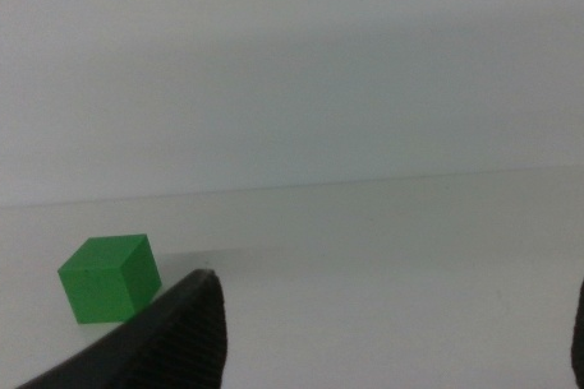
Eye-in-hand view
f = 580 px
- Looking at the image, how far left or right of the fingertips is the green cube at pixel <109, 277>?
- Probably 209mm to the left.
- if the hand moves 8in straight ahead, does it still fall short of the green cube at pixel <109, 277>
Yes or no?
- yes
